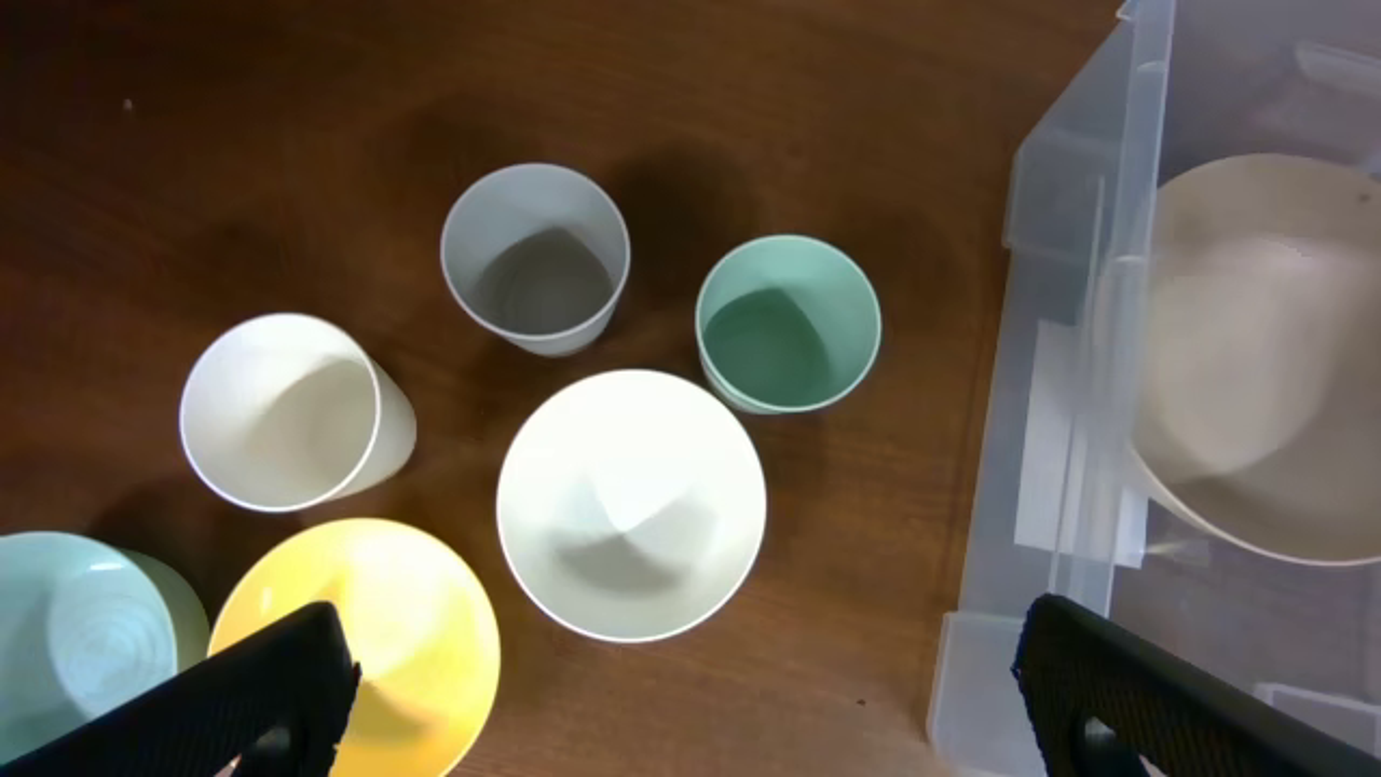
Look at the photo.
Hooking the beige bowl at pixel (1259, 413) and towing it leftward across the picture would take it which way, toward the centre or away from the centre?
toward the centre
If the camera were pointing due north, would the white cup at pixel (298, 421) be east or west of the green cup at pixel (788, 314)?
west
